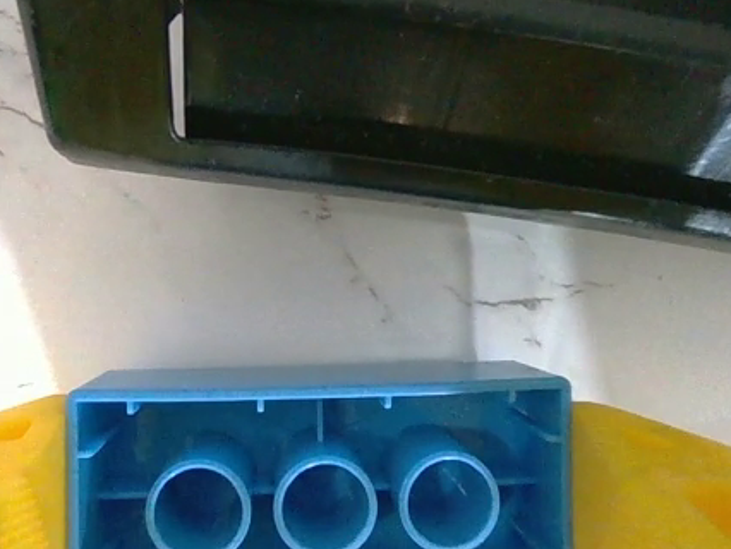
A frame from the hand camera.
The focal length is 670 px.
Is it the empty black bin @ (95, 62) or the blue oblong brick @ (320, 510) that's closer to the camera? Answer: empty black bin
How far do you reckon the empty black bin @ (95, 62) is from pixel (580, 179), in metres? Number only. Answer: 0.056
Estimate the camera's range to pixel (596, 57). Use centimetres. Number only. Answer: 6.9
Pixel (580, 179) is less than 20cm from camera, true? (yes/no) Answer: Yes
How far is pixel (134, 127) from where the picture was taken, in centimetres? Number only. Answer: 7.2
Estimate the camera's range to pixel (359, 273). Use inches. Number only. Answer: 4.3
